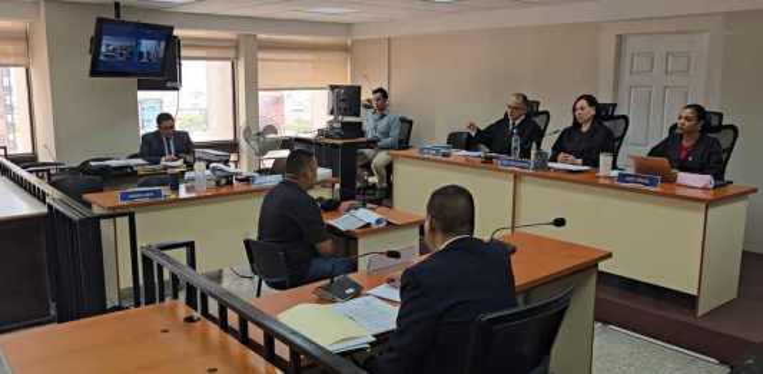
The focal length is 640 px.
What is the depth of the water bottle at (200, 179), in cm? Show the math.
Edge pixels: (199, 161), (200, 193)
Physical size across the line of sight ≈ 22.7 cm
Size in the image = √((200 - 199)² + (193 - 161)²) = 32 px
Distance from the camera = focal length × physical size / size in the image = 640 × 22.7 / 32 = 454.0 cm
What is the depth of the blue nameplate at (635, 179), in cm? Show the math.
Edge pixels: (616, 177), (660, 182)
Physical size across the line of sight ≈ 28.8 cm
Size in the image = √((660 - 616)² + (182 - 177)²) = 44 px
Distance from the camera = focal length × physical size / size in the image = 640 × 28.8 / 44 = 418.9 cm
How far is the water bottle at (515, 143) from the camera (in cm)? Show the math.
Edge pixels: (516, 128), (515, 158)
Physical size across the line of sight ≈ 26.2 cm
Size in the image = √((516 - 515)² + (158 - 128)²) = 30 px
Distance from the camera = focal length × physical size / size in the image = 640 × 26.2 / 30 = 558.9 cm
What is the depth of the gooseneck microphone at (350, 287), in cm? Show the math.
Edge pixels: (324, 299), (396, 250)
Physical size across the line of sight ≈ 32.7 cm
Size in the image = √((396 - 324)² + (299 - 250)²) = 87 px
Distance from the camera = focal length × physical size / size in the image = 640 × 32.7 / 87 = 240.6 cm
